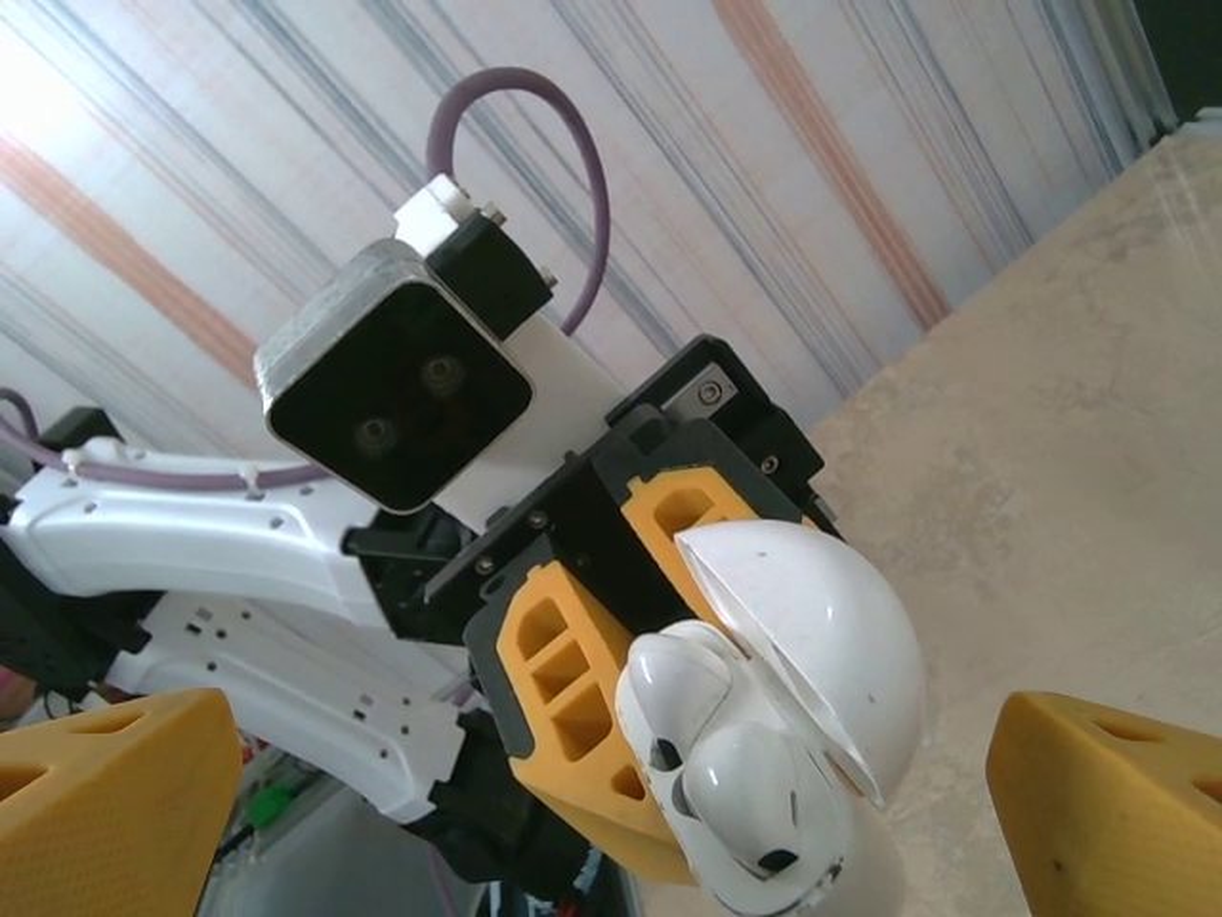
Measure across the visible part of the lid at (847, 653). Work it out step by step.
Physical size ≈ 3.3 cm
Endpoints: (741, 523), (919, 742)
Apparent size = √((919 - 741)² + (742 - 523)²) = 282 px
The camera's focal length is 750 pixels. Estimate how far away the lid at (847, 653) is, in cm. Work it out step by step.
Depth = focal length × physical size / apparent size = 750 × 3.3 / 282 = 8.8 cm
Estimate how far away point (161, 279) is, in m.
0.64
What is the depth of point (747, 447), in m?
0.18
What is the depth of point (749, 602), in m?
0.09
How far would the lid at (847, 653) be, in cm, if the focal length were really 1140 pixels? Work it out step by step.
Depth = focal length × physical size / apparent size = 1140 × 3.3 / 282 = 13.3 cm
